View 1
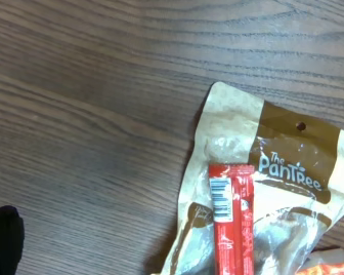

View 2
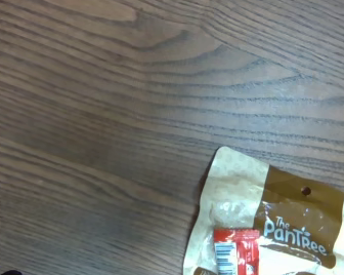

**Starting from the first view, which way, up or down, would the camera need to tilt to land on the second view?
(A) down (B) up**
B

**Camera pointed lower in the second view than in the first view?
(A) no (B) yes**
A

